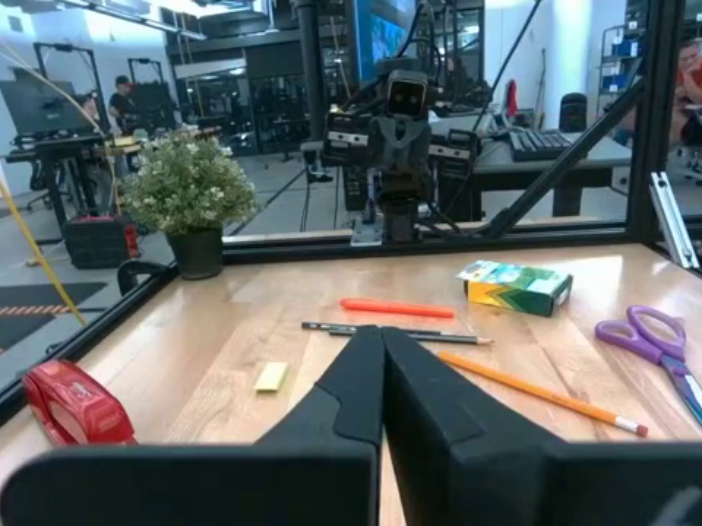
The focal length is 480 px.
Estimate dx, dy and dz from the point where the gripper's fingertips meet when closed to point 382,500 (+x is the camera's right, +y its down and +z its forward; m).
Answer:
(0.013, 0.131, 0.190)

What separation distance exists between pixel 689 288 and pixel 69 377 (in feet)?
2.15

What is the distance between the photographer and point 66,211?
13.951 ft

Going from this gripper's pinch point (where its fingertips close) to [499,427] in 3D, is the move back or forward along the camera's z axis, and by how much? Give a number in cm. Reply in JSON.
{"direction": "back", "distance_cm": 4.7}

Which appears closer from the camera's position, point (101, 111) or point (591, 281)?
point (591, 281)

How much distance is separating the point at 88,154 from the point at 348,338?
4438 millimetres

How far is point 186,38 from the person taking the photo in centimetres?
481.8

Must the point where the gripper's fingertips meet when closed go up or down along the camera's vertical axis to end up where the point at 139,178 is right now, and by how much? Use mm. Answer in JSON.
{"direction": "up", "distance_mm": 135}

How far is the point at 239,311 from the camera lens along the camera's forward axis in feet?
1.98

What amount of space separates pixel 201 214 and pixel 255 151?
456.5 cm

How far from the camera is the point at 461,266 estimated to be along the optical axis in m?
0.69

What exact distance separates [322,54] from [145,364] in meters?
0.94

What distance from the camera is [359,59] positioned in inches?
44.61

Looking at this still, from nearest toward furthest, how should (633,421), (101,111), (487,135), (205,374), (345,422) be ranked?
1. (345,422)
2. (633,421)
3. (205,374)
4. (487,135)
5. (101,111)

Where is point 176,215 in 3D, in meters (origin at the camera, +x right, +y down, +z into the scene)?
(-0.238, -0.064, 0.637)

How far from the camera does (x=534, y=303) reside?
1.726ft

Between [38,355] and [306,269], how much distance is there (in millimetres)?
2226

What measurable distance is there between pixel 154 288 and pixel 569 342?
1.808 feet

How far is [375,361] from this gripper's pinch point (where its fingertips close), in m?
0.02

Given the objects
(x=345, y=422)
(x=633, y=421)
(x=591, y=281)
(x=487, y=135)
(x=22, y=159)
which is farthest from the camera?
(x=22, y=159)

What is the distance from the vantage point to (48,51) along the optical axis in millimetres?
4471

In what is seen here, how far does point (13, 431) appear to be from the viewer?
0.39 m

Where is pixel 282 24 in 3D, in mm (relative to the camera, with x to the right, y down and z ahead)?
(-679, -2373, 4681)

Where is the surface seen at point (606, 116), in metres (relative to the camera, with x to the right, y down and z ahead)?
(0.363, -0.209, 0.682)

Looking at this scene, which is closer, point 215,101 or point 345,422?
point 345,422

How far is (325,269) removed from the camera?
0.73 metres

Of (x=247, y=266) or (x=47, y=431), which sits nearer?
(x=47, y=431)
